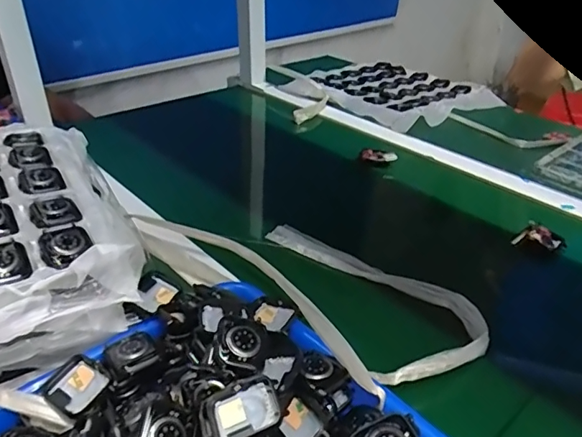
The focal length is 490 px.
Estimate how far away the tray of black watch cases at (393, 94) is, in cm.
103.5
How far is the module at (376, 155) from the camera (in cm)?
73.2
